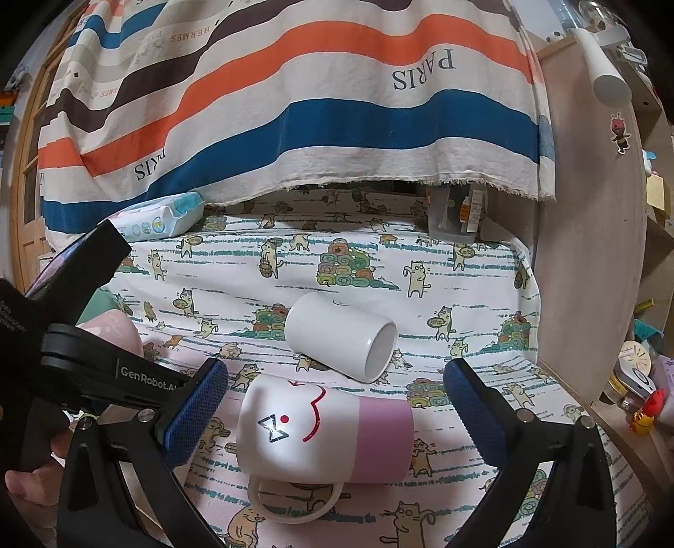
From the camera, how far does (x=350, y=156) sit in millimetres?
293

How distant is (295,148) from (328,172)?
50 millimetres

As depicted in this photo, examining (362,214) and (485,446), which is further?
(362,214)

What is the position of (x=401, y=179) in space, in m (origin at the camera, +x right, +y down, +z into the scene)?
(0.092, -0.150, 0.340)

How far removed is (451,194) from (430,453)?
30.4 cm

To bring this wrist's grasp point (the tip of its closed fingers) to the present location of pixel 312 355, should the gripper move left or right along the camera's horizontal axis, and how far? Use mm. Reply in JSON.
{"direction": "left", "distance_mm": 31}

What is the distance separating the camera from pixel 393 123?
0.309 m

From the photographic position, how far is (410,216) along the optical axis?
453 millimetres

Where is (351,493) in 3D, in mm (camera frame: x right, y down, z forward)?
(11, 152, 143)

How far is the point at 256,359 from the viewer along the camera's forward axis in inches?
12.52

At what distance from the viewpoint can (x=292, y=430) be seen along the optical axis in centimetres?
13.2

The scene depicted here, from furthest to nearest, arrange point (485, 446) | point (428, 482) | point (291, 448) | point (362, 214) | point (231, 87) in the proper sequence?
point (362, 214) → point (231, 87) → point (428, 482) → point (291, 448) → point (485, 446)

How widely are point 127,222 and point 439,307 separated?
52.3cm

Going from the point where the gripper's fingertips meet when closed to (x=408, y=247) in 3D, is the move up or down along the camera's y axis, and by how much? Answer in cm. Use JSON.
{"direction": "up", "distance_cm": 8.6}

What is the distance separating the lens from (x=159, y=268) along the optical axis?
1.122 ft

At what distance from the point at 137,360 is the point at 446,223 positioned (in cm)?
36.0

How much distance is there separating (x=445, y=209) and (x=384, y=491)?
13.00 inches

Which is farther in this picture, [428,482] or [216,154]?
[216,154]

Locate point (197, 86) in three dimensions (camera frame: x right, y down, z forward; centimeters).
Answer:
(-23.9, -34.1, 29.8)

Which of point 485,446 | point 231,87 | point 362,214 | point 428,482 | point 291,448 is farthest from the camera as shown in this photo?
point 362,214

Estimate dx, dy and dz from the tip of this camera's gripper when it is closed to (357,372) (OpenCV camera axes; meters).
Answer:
(0.021, 0.056, 0.134)

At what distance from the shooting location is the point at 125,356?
85mm

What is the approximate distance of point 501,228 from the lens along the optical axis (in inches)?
14.50

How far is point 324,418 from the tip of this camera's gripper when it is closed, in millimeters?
45

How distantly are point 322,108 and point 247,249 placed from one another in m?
0.209

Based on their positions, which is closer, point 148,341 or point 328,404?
point 328,404

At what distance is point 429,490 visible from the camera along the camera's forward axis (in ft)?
0.464
